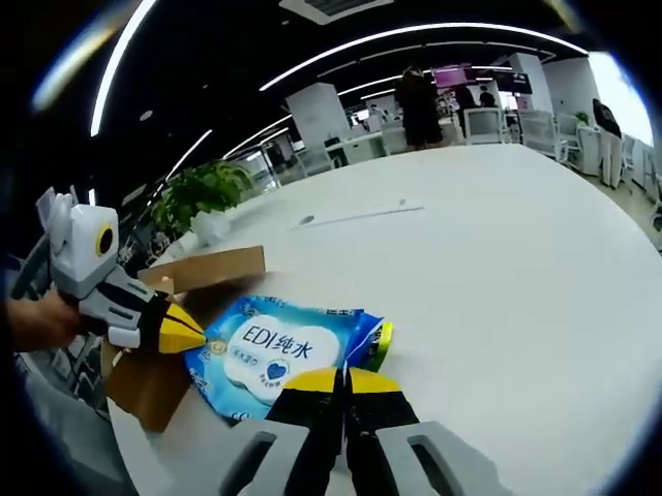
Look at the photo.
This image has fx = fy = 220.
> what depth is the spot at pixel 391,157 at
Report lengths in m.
0.807 meters from the camera.
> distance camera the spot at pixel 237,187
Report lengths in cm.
Roughly 64.6 centimeters from the viewpoint.
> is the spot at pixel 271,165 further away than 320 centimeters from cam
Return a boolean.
true
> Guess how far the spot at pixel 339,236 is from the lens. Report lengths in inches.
It's 14.1 inches away.
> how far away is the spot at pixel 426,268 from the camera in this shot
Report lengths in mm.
Maybe 223 millimeters.
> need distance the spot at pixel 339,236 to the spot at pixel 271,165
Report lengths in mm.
Around 6233 millimeters.
